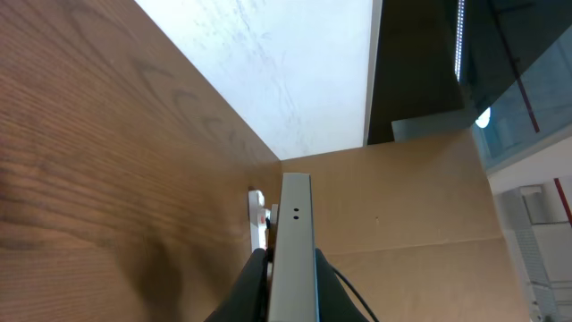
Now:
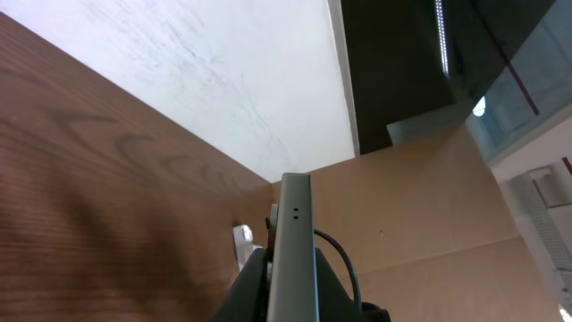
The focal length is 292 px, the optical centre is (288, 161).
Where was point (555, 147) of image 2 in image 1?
[550, 166]
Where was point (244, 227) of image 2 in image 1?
[258, 192]
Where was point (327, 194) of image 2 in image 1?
[332, 177]
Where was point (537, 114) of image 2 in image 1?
[537, 132]
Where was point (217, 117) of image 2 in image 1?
[251, 89]
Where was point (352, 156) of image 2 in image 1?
[360, 144]
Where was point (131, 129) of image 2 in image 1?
[183, 86]
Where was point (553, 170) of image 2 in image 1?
[544, 189]
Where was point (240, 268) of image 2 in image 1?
[251, 228]
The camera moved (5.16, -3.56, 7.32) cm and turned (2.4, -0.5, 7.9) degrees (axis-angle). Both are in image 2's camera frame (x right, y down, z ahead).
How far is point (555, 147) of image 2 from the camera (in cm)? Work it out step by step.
Match in image 1: (550, 166)
Lens distortion: small
Corrected for the turn = (550, 166) rotated by (-2.4, 0.5, -7.9) degrees = (553, 142)
Disparity in y = 142 - 147 = -5 px, too small to triangulate
Depth ≈ 210.1 cm
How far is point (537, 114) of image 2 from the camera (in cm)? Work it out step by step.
Match in image 1: (537, 132)
Lens distortion: small
Corrected for the turn = (537, 132) rotated by (-2.4, 0.5, -7.9) degrees = (534, 110)
Disparity in y = 110 - 114 = -4 px, too small to triangulate
Depth ≈ 179.5 cm
